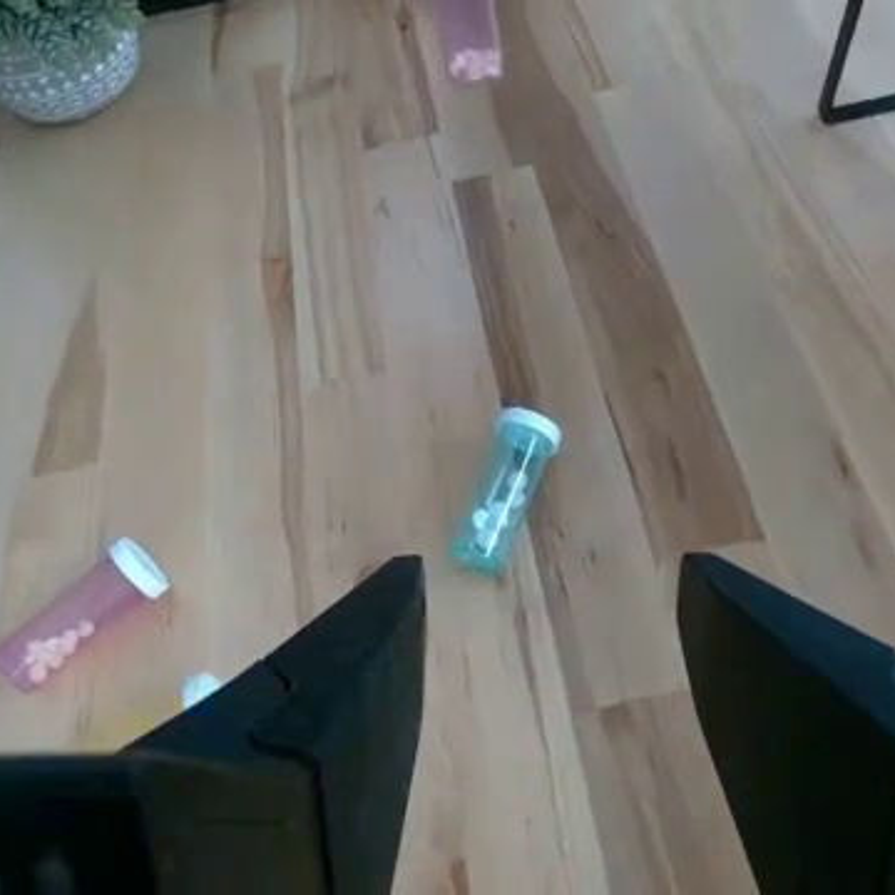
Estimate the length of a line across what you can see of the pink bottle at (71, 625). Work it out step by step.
True size ~ 7.0 cm
Edges: (10, 680), (150, 557)
Apparent size = sqrt((150 - 10)**2 + (680 - 557)**2) = 186 px
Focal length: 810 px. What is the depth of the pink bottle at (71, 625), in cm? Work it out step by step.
Distance from the camera = focal length * true size / apparent size = 810 * 7.0 / 186 = 30.5 cm
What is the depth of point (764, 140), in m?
0.42
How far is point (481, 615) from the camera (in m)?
0.30
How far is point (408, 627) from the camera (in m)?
0.09
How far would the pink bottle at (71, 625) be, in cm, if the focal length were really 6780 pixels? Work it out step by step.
Distance from the camera = focal length * true size / apparent size = 6780 * 7.0 / 186 = 255.2 cm
